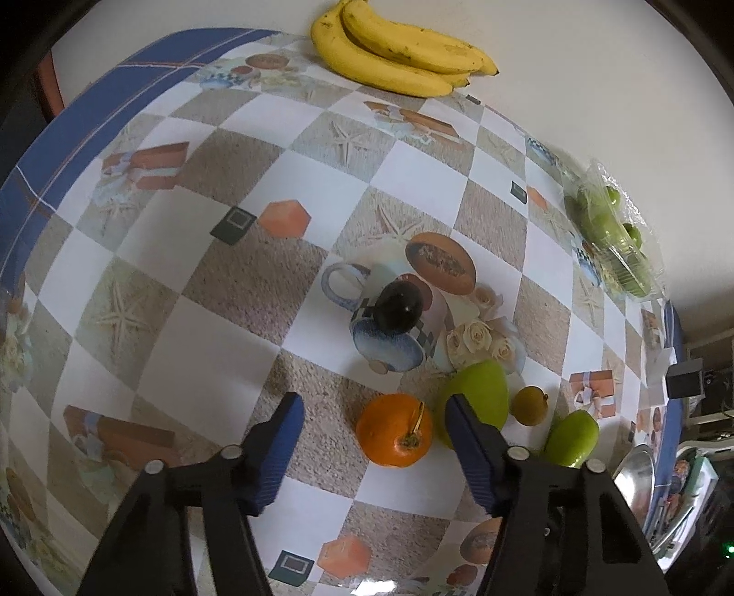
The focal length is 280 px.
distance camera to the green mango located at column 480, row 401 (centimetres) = 12.5
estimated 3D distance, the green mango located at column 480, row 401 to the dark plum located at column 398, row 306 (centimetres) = 6.1
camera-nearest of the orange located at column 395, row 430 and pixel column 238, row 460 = pixel column 238, row 460
